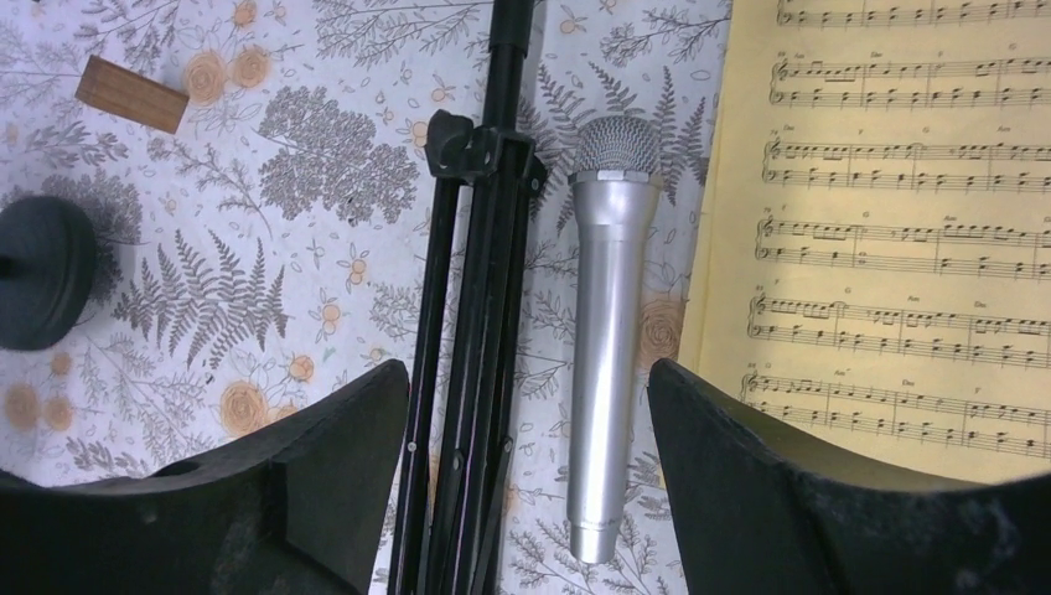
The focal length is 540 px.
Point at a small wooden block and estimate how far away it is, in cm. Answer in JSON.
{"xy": [118, 92], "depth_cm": 34.0}
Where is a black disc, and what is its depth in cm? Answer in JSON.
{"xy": [48, 248], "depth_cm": 35.9}
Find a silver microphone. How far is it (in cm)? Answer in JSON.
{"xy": [615, 180], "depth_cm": 26.0}
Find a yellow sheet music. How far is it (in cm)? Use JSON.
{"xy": [870, 309], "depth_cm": 27.1}
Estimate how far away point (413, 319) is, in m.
0.338
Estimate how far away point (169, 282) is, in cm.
38.8
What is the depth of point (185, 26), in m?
0.386
